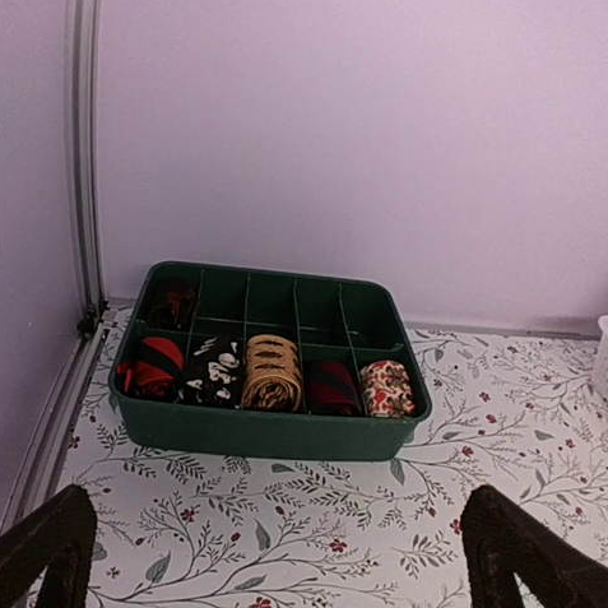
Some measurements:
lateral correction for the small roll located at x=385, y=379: Right
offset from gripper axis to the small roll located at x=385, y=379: Right: 0.11 metres and down: 0.17 metres
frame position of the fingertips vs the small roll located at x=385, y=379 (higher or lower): Lower
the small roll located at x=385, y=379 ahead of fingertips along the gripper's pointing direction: 0.28 metres
